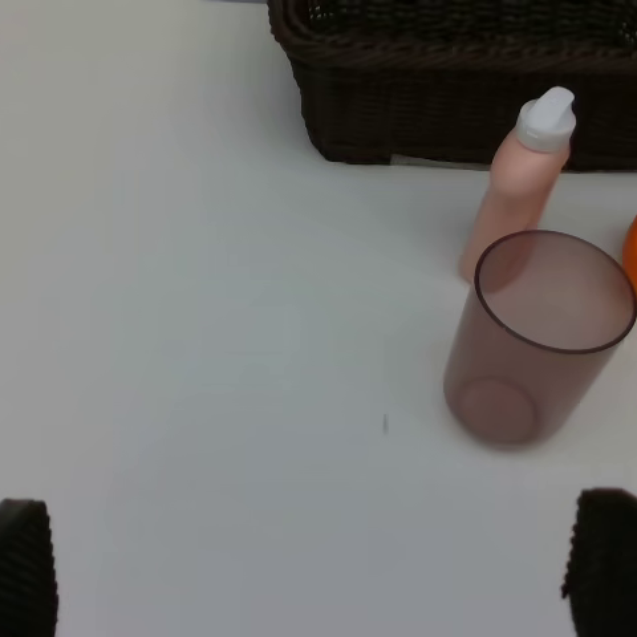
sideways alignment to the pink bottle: 4.5 inches to the right
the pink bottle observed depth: 16.2 inches
